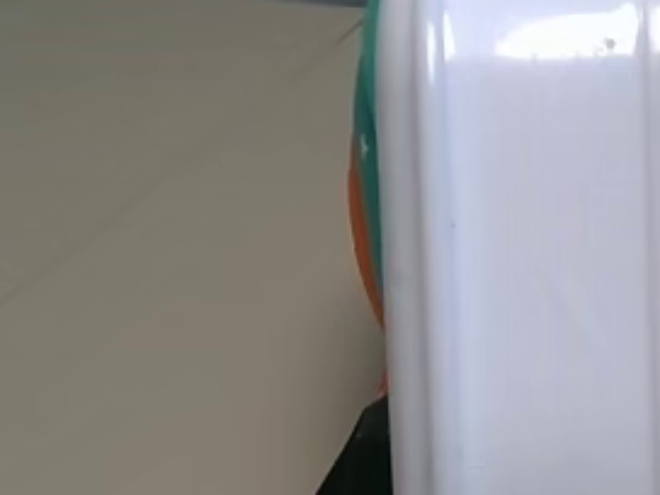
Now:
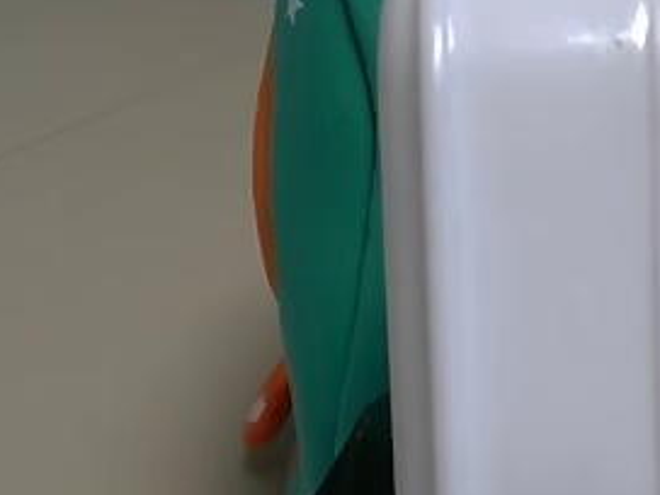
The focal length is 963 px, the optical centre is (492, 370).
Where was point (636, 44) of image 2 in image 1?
moved
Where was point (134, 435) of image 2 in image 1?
[298, 425]
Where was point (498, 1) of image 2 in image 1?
moved
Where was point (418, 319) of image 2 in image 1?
moved
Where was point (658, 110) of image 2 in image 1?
moved
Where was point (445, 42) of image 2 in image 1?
moved
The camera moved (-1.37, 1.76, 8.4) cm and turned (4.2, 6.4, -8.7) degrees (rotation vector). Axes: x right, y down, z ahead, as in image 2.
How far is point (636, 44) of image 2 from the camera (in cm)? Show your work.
Match in image 1: it moved, so can't triangulate
Depth by eye ≈ 6.8 cm
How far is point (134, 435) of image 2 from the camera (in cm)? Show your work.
Match in image 1: (298, 425)
Lens distortion: small
Without the rotation = (298, 425) rotated by (-4.2, -6.4, 8.7) degrees = (170, 459)
Parallax in x = 170 - 134 = 36 px
Pixels from centre = 170 - 492 = -322 px
Depth = (focal length * move right - pixels from centre * move ahead) / parallax = (963 * (-1.37) - (-322) * 8.4) / 36 = (-1319.31 - (-2704.8)) / 36 = 1385.49 / 36 = 38.5 cm
